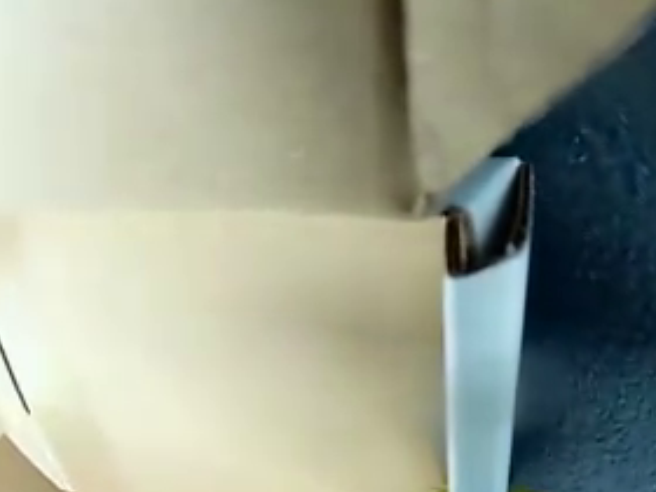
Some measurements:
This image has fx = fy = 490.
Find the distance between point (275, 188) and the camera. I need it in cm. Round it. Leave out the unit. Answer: 9
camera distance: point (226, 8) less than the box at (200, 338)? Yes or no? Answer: Yes.
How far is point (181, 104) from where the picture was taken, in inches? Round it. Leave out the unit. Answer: 4
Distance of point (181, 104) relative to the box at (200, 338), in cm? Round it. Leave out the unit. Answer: 5
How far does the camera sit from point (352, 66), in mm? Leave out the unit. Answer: 77
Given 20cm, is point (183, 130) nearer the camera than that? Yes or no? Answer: Yes.
